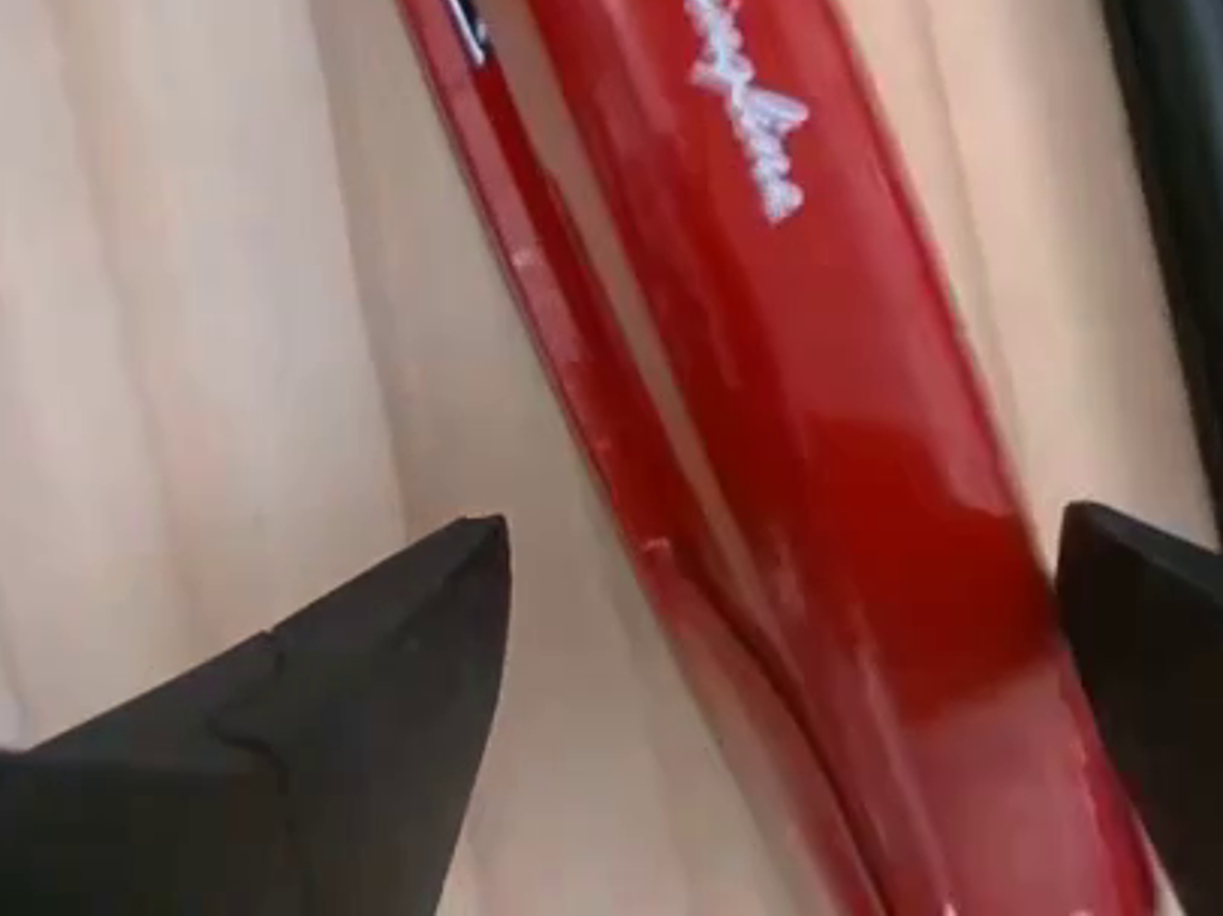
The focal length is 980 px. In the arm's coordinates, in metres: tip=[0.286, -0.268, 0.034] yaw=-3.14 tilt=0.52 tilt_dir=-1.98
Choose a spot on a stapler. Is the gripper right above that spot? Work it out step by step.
Stapler: at (769, 348)
Going straight down, the gripper lands at: (791, 545)
Gap right in the image ≈ -0.008 m
Gap up in the image ≈ 0.020 m
Image right, in the arm's axes = (cos(yaw), sin(yaw)) = (cos(-3.14), sin(-3.14)) = (-1.000, -0.002)
Image up, in the arm's axes = (-sin(yaw), cos(yaw)) = (0.002, -1.000)
Move = gap right · image right + gap up · image up = -0.008 · (-1.000, -0.002) + 0.020 · (0.002, -1.000) = (0.008, -0.020) m
Goal = tip + move = (0.286, -0.268) + (0.008, -0.020) = (0.294, -0.288) m
Distance to move = √(0.008² + (-0.020)²) = 0.022 m
Lined up (within 0.02 m)? 0.022 ≥ 0.02, so no
